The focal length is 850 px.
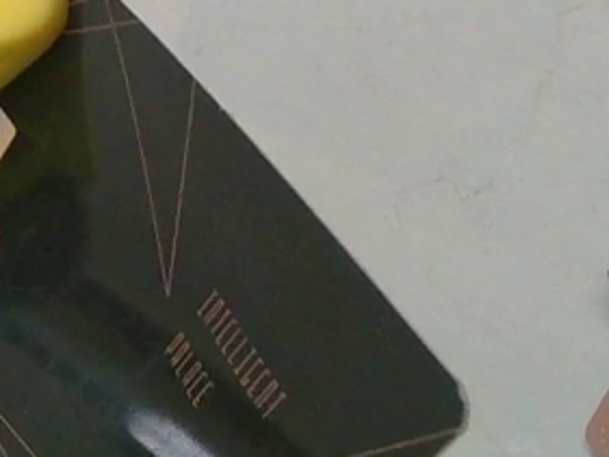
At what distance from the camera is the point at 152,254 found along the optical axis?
95 millimetres

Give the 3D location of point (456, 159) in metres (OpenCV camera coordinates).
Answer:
(0.045, -0.021, 0.273)

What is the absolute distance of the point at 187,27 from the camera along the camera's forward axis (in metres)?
0.43

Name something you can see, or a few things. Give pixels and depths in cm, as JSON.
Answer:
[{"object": "black credit card", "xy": [172, 356], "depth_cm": 9.0}]

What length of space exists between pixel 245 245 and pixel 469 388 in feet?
0.56

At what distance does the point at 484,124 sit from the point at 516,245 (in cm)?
4.1

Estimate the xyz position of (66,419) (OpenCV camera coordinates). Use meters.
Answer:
(-0.028, 0.023, 0.098)

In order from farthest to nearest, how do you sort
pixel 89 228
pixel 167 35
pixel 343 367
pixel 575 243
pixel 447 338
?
pixel 167 35 → pixel 447 338 → pixel 575 243 → pixel 89 228 → pixel 343 367

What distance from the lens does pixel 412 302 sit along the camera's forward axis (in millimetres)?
269

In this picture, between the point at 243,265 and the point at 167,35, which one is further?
the point at 167,35

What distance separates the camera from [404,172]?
0.941 ft

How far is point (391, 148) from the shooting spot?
0.29 metres

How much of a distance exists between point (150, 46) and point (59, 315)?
0.113ft

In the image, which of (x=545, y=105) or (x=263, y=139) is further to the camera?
(x=263, y=139)

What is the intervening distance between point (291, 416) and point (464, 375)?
17.6 cm

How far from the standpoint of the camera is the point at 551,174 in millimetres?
246

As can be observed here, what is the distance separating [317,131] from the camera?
0.33 metres

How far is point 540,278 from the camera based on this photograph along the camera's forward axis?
0.786 ft
